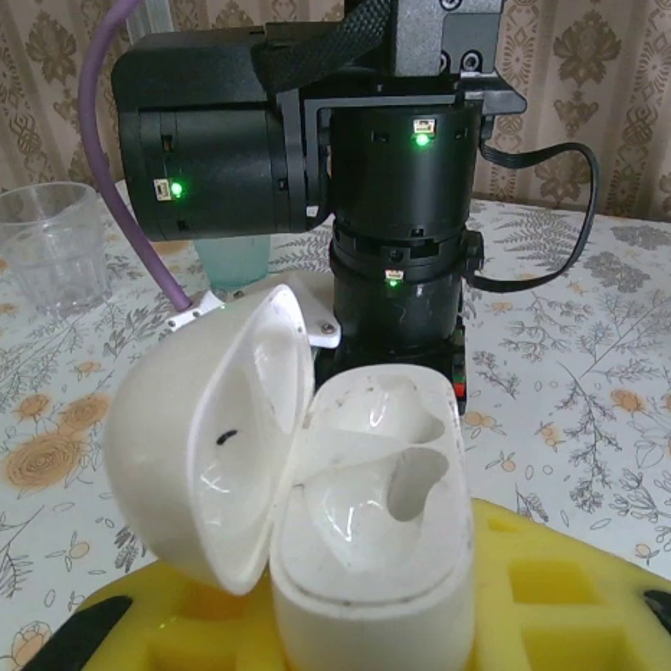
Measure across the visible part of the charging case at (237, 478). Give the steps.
Real span ≈ 3.6 cm
Edges: (110, 478), (464, 478)
Apparent span = 464 − 110 = 354 px
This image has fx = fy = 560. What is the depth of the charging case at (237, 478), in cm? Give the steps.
Distance = focal length × real span / apparent span = 560 × 3.6 / 354 = 5.7 cm
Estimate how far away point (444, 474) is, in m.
0.064
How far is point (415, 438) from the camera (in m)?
0.074
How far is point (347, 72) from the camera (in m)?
0.191
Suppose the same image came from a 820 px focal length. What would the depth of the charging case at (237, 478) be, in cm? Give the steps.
Distance = focal length × real span / apparent span = 820 × 3.6 / 354 = 8.3 cm
